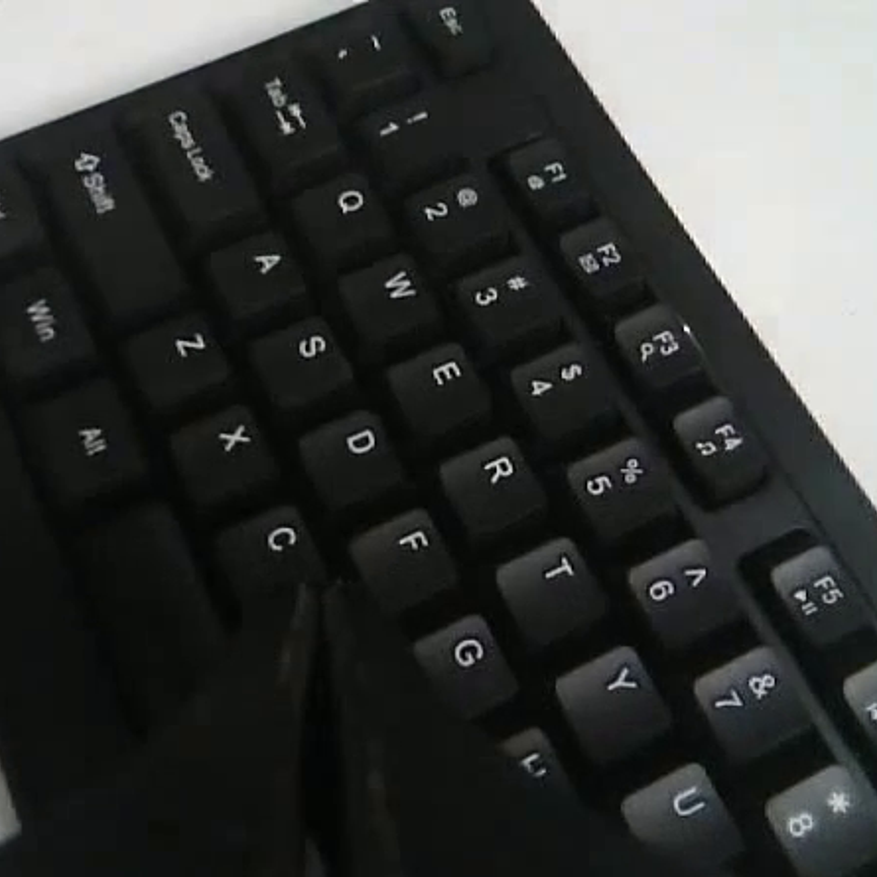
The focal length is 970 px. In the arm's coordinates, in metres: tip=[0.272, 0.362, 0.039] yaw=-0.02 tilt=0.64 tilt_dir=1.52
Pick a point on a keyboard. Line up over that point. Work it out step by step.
Keyboard: pixel (347, 304)
Going straight down, the gripper lands at: (304, 708)
Offset right in the picture ≈ 0.007 m
Offset up in the picture ≈ 0.069 m
Picture right, in the arm's axes = (cos(yaw), sin(yaw)) = (cos(-0.02), sin(-0.02)) = (1.000, -0.020)
Picture up, in the arm's axes = (-sin(yaw), cos(yaw)) = (0.020, 1.000)
Move = offset right × picture right + offset up × picture up = 0.007 × (1.000, -0.020) + 0.069 × (0.020, 1.000) = (0.008, 0.069) m
Goal = tip + move = (0.272, 0.362) + (0.008, 0.069) = (0.280, 0.431) m
Length of the move = √(0.008² + 0.069²) = 0.069 m
Lined up before moving (within 0.02 m)? 0.069 ≥ 0.02, so no
